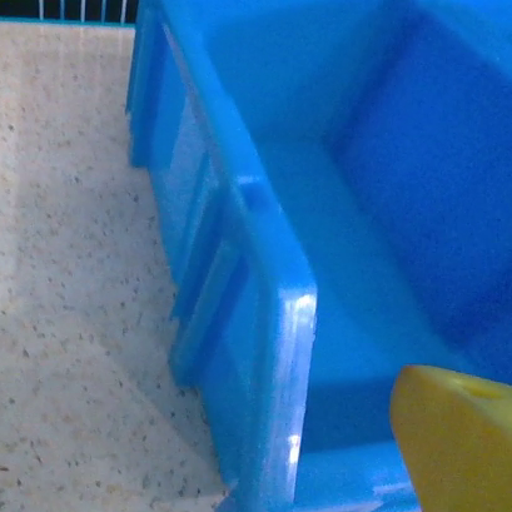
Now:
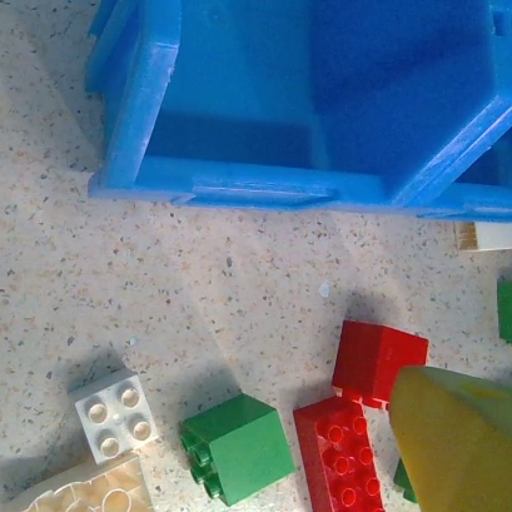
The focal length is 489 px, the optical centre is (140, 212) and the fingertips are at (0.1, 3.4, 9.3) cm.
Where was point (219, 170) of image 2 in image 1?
[391, 455]
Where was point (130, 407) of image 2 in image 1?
out of view
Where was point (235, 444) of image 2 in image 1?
out of view
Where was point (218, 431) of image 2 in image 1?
out of view
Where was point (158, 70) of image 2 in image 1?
[297, 328]
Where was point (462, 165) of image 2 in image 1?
out of view
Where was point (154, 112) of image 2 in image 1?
[302, 387]
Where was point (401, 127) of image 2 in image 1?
out of view
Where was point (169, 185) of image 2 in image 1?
[338, 495]
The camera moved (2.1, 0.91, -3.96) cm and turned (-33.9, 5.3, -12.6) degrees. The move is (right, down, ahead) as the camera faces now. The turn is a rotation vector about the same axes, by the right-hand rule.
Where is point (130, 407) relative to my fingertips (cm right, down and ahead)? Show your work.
Same point in image 1: out of view, so can't triangulate
Depth by eye ≈ 22.0 cm
Right of the camera = (x - centre x) × depth / focal length = (130 - 140) × 22.0 / 489 = -0.4 cm
Down from the camera = (y - centre y) × depth / focal length = (407 - 212) × 22.0 / 489 = 8.8 cm
Offset = (right, down, depth) - fingertips = (-0.4, 8.8, 22.0) - (0.1, 3.4, 9.3) = (-0.5, 5.4, 12.7) cm
Between the fingers? no
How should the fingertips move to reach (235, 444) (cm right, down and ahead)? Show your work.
Same point in image 1: out of view, so can't triangulate
Depth by eye ≈ 22.4 cm
Right of the camera = (x - centre x) × depth / focal length = (235 - 140) × 22.4 / 489 = 4.4 cm
Down from the camera = (y - centre y) × depth / focal length = (444 - 212) × 22.4 / 489 = 10.6 cm
Offset = (right, down, depth) - fingertips = (4.4, 10.6, 22.4) - (0.1, 3.4, 9.3) = (4.3, 7.2, 13.1) cm
Between the fingers? no
